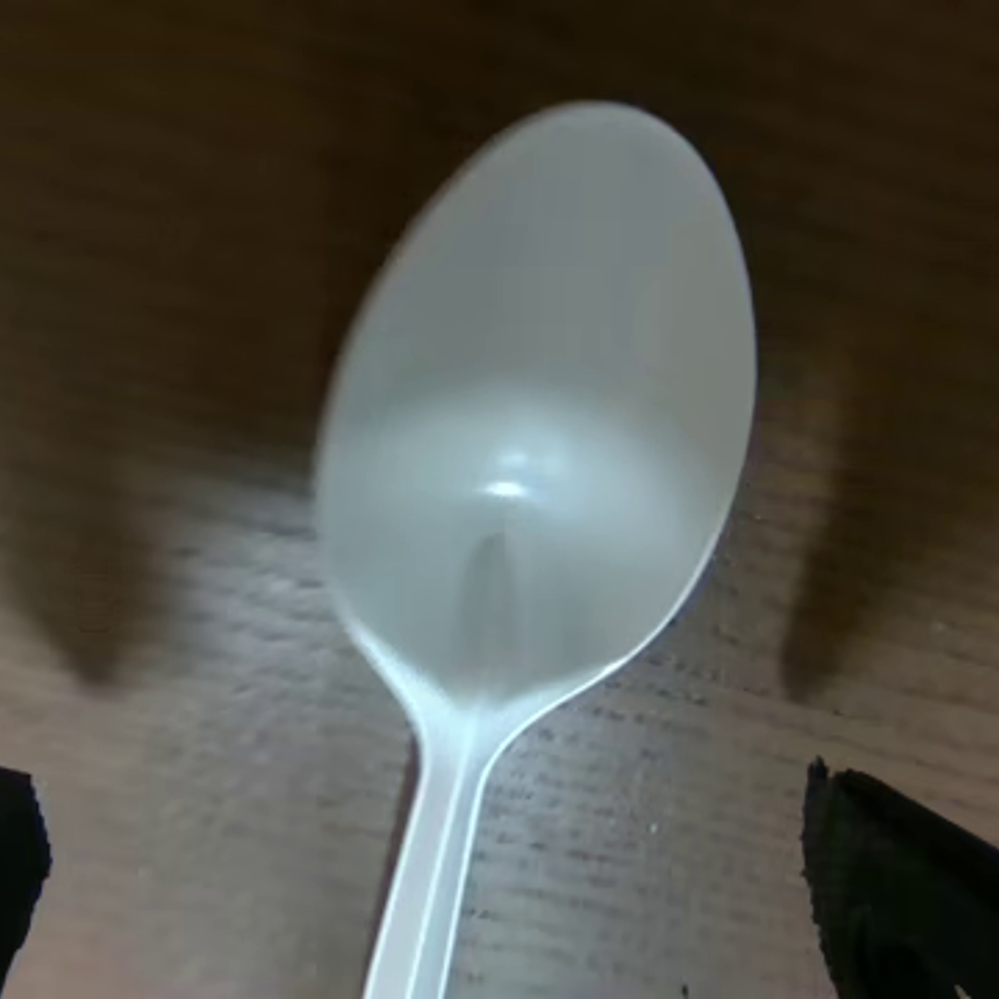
- lateral/vertical alignment correction for the white spoon located at (536,417)
[cm] Answer in JSON. Positive means right and up.
- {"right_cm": 1, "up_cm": 4}
- How far is the white spoon located at (536,417) from where the picture was taken? [cm] Answer in JSON.
- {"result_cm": 8}
